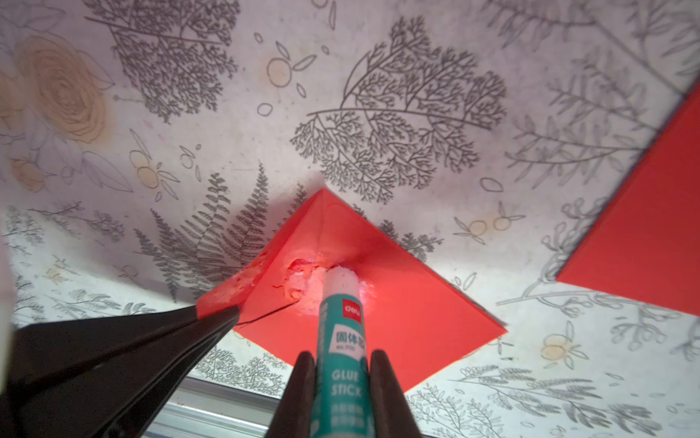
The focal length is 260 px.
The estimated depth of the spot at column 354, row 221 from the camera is 10.4 cm.
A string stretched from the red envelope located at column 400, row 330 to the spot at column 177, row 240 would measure 11.7 cm.
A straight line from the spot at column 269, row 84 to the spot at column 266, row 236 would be 5.7 cm long.
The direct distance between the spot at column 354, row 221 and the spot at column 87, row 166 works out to 11.8 cm.
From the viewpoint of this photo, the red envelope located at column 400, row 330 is 13.1 cm away.
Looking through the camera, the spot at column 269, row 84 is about 8.7 cm away.
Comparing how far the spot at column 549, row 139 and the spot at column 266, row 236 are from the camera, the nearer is the spot at column 549, row 139.
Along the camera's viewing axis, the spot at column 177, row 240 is 12.3 cm out.
